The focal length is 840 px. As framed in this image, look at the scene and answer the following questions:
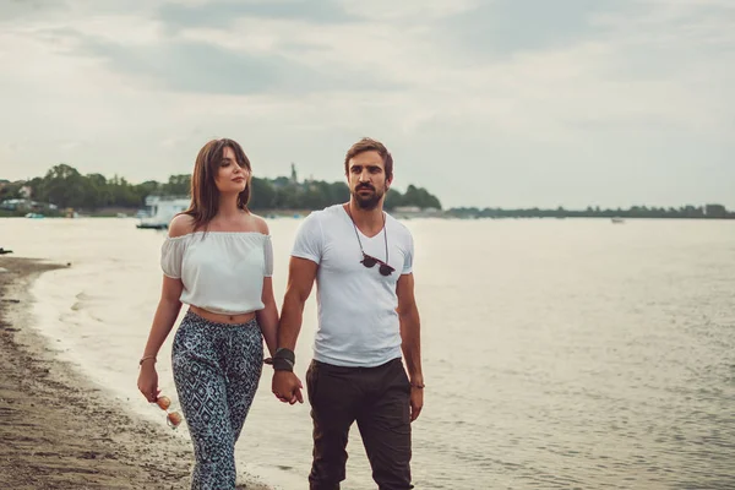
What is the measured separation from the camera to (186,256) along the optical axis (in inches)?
162

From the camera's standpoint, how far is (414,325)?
471 centimetres

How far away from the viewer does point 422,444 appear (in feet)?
34.9

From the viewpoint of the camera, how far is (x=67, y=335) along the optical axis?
59.4 feet

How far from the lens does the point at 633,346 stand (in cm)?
2239

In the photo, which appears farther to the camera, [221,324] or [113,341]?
[113,341]

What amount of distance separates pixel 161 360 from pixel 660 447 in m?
8.85

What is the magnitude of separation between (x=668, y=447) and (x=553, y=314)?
19.5 meters

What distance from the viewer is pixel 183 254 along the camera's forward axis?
13.6 ft

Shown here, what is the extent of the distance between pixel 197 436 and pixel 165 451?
478 cm

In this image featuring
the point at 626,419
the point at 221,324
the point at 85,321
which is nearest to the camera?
the point at 221,324

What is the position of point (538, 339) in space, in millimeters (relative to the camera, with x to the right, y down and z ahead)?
(4684, 2602, 23109)

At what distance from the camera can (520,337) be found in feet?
77.3

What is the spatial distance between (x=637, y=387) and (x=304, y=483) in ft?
31.8

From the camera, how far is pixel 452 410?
1287cm

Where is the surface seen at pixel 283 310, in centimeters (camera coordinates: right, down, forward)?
(-43, 34, 435)

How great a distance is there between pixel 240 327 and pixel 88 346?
45.3 ft

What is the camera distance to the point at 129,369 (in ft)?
47.8

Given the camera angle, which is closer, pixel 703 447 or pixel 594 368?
pixel 703 447

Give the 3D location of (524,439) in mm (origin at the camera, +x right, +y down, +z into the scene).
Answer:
(2096, 2585, 11227)

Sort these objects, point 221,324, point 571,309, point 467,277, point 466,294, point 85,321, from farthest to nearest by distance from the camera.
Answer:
point 467,277
point 466,294
point 571,309
point 85,321
point 221,324

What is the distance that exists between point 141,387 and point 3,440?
4.27m

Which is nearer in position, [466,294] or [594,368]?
[594,368]
